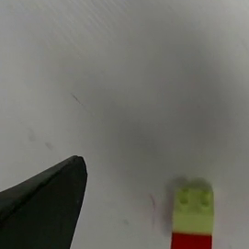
From this vantage point, how far off is the point at (195,178)? (in m) Digits only.
0.310
Camera distance of the point at (149,163)? (in m) Digits only.
0.314
From the camera's point of view, is the point at (153,223) or the point at (210,141) farther away?
point at (153,223)
What is the distance between the camera and the point at (159,109)? (in m) Digits only.
0.291
Please report the distance between the lens and the point at (184,135). (in m) Digits only.
0.296
What's the spatial distance between the point at (210,141) and the point at (149,163)? (in m) Digits only.
0.058
how far the point at (153,223) from the point at (159,109)
(in m) Digits only.
0.115
